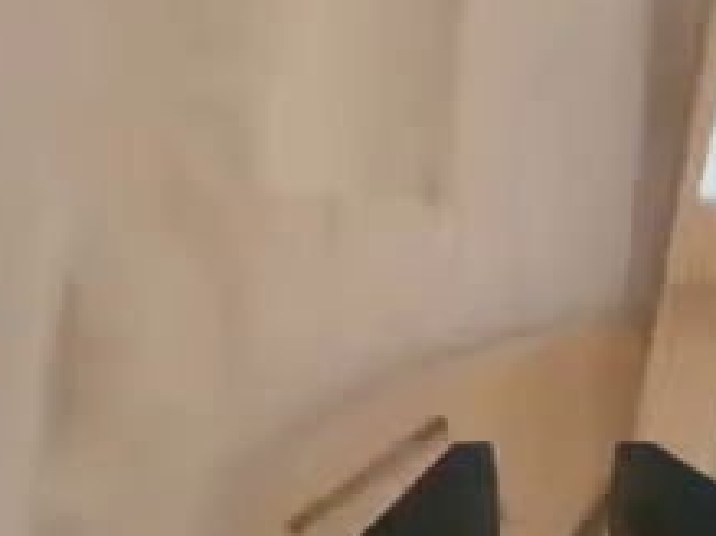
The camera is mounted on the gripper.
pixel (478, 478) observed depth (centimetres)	9.4
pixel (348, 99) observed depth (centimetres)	26.8
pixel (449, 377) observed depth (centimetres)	25.2
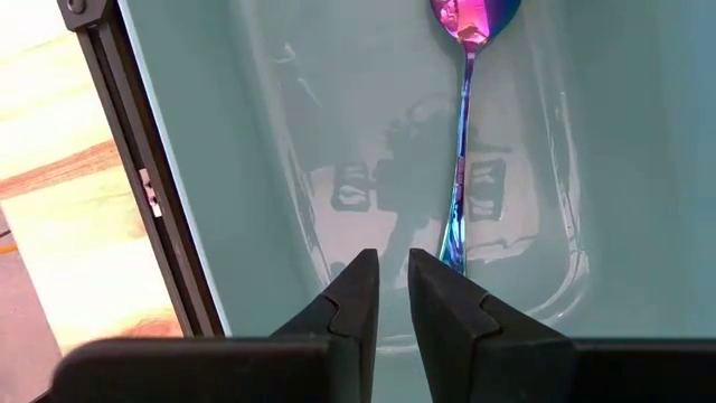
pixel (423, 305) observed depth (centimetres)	8.7
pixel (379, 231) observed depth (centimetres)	19.8
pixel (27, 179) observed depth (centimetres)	22.7
